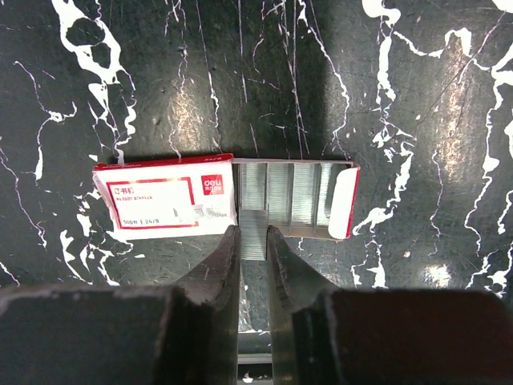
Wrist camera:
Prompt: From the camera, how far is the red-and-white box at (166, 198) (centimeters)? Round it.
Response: 15

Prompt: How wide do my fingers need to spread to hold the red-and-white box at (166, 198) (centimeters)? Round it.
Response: 4

